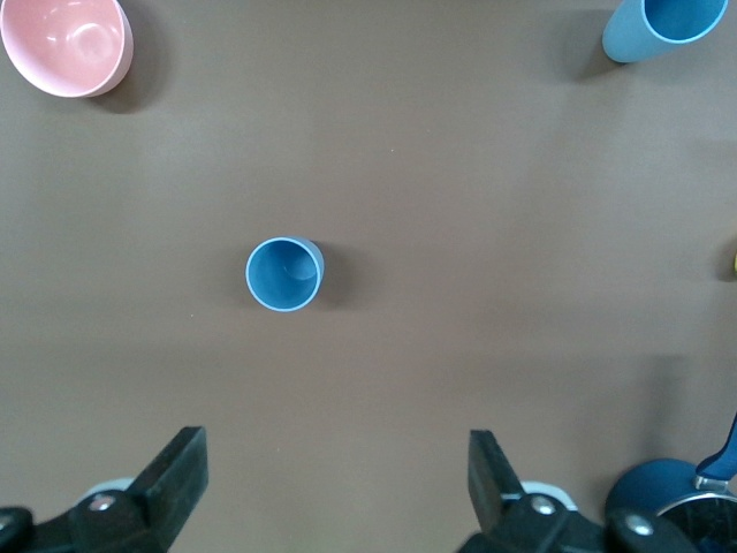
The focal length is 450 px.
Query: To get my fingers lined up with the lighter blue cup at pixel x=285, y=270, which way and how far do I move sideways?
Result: Left by 9.4 centimetres
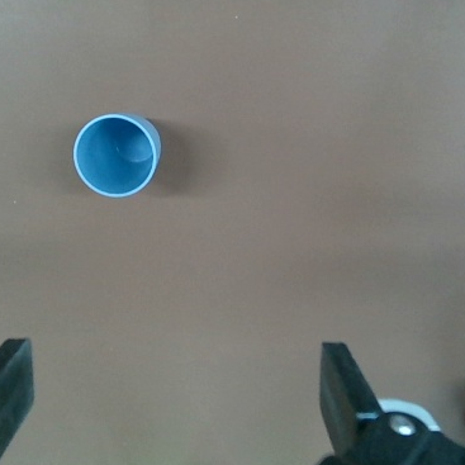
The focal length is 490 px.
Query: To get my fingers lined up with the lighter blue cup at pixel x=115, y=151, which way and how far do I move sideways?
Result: Left by 9.6 centimetres
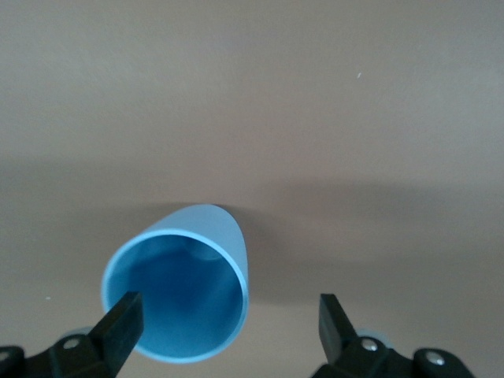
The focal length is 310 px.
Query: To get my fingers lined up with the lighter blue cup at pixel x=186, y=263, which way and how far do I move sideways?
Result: Left by 4.5 centimetres
